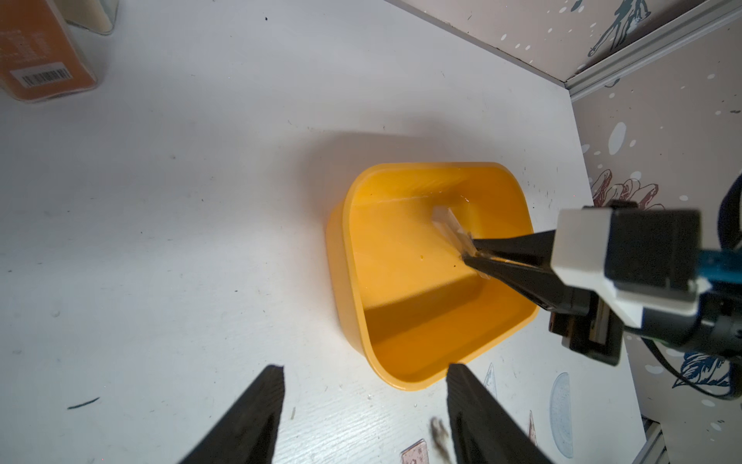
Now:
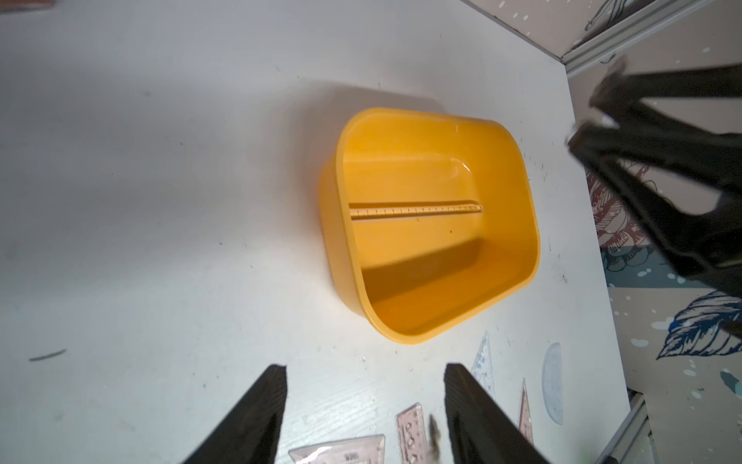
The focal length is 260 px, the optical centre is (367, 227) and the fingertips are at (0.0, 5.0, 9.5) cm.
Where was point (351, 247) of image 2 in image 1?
[354, 289]
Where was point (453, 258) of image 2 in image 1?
[457, 291]
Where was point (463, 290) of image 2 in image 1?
[467, 328]
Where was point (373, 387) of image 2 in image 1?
[378, 424]
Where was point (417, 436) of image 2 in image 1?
out of view
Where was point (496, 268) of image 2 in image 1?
[503, 300]
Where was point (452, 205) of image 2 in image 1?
[455, 240]
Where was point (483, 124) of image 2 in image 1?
[484, 167]
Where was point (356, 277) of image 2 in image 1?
[359, 318]
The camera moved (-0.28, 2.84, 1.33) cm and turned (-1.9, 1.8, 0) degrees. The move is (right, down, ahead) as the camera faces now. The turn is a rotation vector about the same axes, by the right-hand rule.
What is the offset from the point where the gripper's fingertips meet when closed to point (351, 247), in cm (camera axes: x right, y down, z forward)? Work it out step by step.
Match in image 1: (354, 289)
Lens distortion: small, but non-square pixels can throw off triangulation
Depth: about 16.8 cm
Right of the camera = (x - centre x) * depth / focal length = (351 - 367) * 16.8 / 260 = -1.0 cm
Down from the camera = (y - centre y) * depth / focal length = (247 - 227) * 16.8 / 260 = 1.3 cm
From the fingertips = (right, down, depth) - fingertips = (-1.0, 1.3, 16.8) - (0.0, 5.0, 9.5) = (-1.0, -3.7, 7.3) cm
Would closing now pinch that exact spot? no
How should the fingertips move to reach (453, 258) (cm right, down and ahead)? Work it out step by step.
Match in image 1: (457, 291)
Lens distortion: small, but non-square pixels can throw off triangulation
Depth: about 30.7 cm
Right of the camera: about 10.2 cm
Down from the camera: about 3.5 cm
From the fingertips = (right, down, depth) - fingertips = (10.2, 3.5, 30.7) - (0.0, 5.0, 9.5) = (10.2, -1.5, 21.2) cm
Would closing now pinch that exact spot? no
